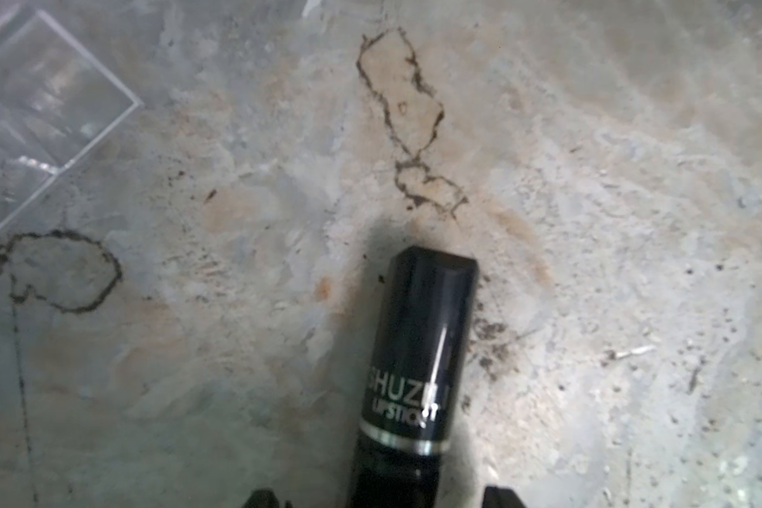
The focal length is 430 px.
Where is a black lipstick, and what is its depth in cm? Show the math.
Location: (409, 406)
Opposite edges: (358, 437), (444, 452)
Span in the image = √((444 - 358)² + (452 - 437)²) = 87 px
Physical span ≈ 1.9 cm
Depth = focal length × physical span / span in the image = 430 × 1.9 / 87 = 9.4 cm
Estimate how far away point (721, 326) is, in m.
0.115
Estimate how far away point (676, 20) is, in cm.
11.3
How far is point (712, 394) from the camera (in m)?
0.114
